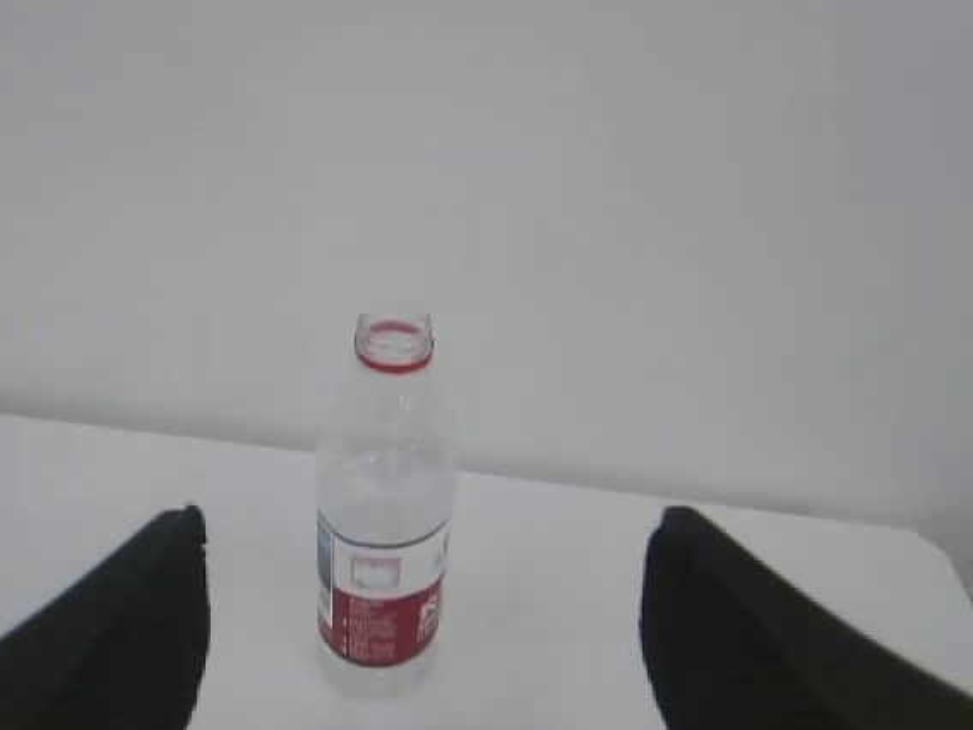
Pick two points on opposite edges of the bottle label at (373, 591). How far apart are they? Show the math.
Physical span ~ 5.7 cm
Opposite edges: (321, 588), (441, 596)
Span in the image = sqrt((441 - 321)**2 + (596 - 588)**2) = 120 px
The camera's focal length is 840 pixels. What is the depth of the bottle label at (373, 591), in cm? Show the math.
Distance = focal length * physical span / span in the image = 840 * 5.7 / 120 = 39.9 cm
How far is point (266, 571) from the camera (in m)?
0.502
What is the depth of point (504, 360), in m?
0.531
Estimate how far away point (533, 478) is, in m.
0.589
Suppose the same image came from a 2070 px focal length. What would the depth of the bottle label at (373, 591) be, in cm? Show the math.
Distance = focal length * physical span / span in the image = 2070 * 5.7 / 120 = 98.3 cm
